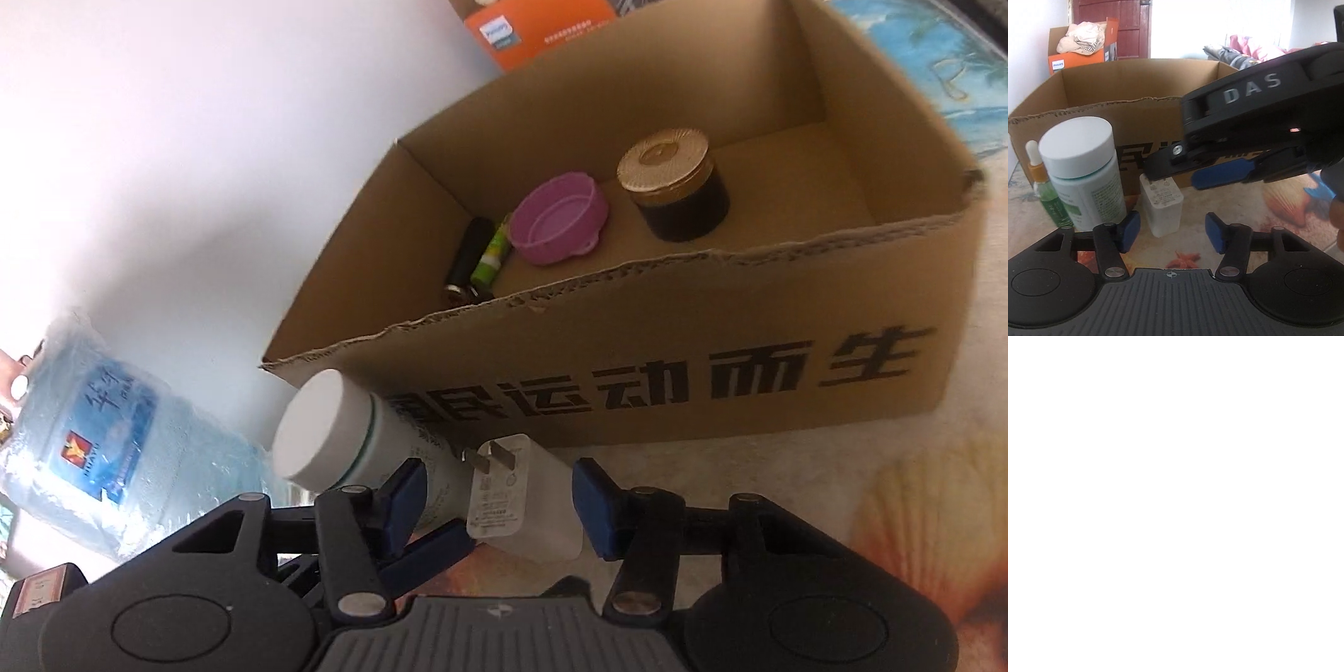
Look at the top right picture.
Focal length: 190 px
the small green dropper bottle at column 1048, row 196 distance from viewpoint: 13.3 cm
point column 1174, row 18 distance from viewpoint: 150.7 cm
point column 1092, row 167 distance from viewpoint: 10.4 cm
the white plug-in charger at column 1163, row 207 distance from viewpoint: 14.4 cm
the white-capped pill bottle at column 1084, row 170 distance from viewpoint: 10.2 cm
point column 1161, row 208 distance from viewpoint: 14.3 cm
